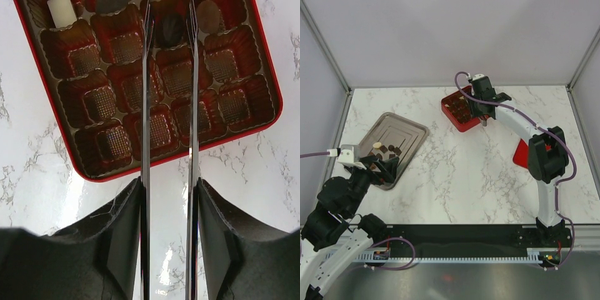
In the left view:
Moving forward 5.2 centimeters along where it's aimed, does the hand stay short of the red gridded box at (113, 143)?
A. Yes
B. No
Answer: A. Yes
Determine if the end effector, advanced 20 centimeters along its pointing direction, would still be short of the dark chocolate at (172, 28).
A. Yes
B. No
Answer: B. No
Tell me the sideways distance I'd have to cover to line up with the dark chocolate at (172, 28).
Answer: 0.3 centimeters to the right.
